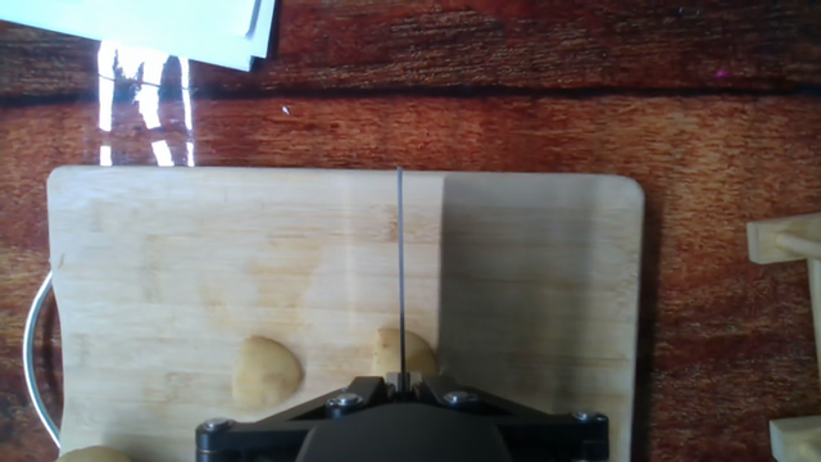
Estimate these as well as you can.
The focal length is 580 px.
Question: How should the cutting board at (209, 257) be displaced, using the camera's left/right, up/down and forward/back directions, so that it sits where the small potato at (266, 371) is? No need to be exact.
Answer: 34mm right, 63mm down and 8mm back

Question: The gripper's maximum opening is 15mm. Is the small potato narrow enough to go between the fingers?
Answer: no

